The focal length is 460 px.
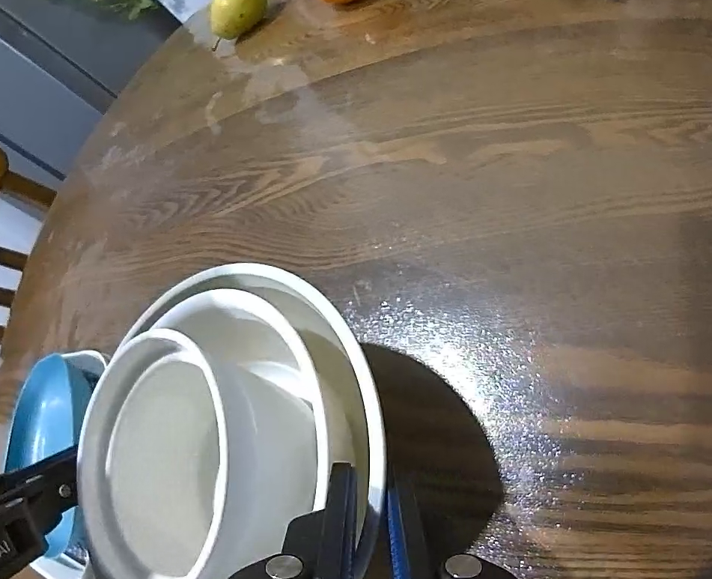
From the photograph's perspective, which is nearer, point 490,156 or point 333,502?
point 333,502

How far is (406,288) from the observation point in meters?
0.19

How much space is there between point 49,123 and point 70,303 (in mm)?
1102

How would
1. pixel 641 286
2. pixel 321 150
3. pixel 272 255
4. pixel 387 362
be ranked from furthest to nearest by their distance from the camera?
pixel 321 150 → pixel 272 255 → pixel 387 362 → pixel 641 286

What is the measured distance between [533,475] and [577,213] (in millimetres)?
104

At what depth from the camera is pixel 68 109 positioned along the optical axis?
1.04 m

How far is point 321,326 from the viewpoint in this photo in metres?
0.14

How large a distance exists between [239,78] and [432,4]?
0.572ft

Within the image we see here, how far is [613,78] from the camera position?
0.622 ft

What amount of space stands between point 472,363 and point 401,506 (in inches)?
3.22

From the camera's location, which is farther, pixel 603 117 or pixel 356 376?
pixel 603 117

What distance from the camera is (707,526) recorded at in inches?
3.95

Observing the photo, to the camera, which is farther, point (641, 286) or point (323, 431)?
point (641, 286)

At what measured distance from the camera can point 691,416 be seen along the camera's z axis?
11.9 centimetres

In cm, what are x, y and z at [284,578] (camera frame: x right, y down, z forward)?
(-1.3, 4.9, 6.7)

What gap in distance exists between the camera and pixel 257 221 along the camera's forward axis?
0.854 feet

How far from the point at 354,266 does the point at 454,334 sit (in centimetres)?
6.0

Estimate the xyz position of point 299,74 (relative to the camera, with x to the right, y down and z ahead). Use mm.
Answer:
(-42, -162, 317)

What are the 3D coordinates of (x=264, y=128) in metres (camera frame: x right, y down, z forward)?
(-0.063, -0.113, 0.303)

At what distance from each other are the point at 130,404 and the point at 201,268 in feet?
0.43

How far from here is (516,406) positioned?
0.15 meters

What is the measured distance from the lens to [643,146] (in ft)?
0.55

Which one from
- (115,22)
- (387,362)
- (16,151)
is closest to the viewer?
(387,362)
